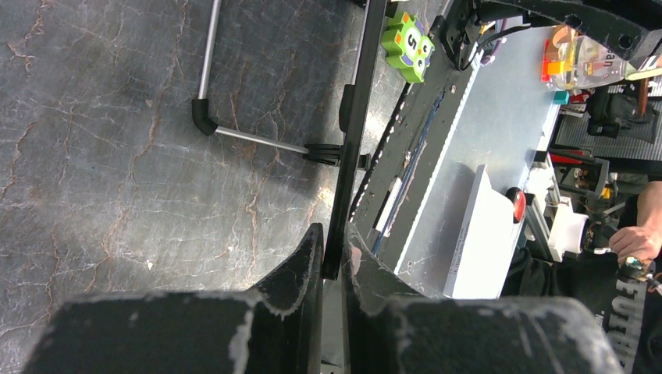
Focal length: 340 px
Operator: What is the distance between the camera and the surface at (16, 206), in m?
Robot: ~0.173 meters
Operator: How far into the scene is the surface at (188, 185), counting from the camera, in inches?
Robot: ~9.2 inches
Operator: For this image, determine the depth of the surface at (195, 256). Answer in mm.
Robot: ~247 millimeters
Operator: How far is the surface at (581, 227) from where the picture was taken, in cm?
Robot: ~93.8 centimeters
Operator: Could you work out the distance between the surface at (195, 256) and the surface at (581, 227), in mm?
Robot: ~1051 millimeters
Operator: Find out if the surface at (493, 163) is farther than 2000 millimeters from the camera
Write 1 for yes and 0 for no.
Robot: 0
